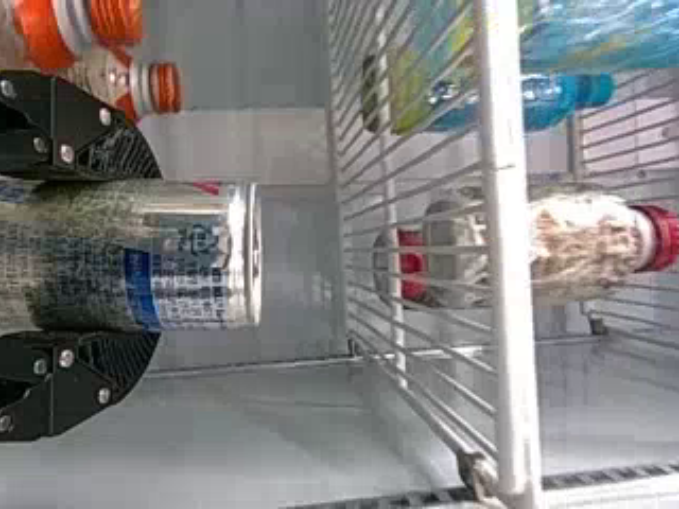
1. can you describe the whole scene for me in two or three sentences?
a black gripper is holding a silver can sideways in what looks like a fridge or cooler with white wire racks. there are bottles with orange caps at the upper left, and more bottles with blue and red caps behind the wire rack on the right. the whole view looks turned on its side.
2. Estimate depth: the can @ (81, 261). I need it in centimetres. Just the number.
14.0
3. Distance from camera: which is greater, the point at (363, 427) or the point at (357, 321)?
point at (357, 321)
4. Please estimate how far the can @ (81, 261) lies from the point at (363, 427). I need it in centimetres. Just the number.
22.0
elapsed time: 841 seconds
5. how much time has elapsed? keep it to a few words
841 seconds
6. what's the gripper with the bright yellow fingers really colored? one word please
black
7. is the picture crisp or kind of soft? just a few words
kind of soft and grainy
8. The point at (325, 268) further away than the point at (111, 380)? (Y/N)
Y
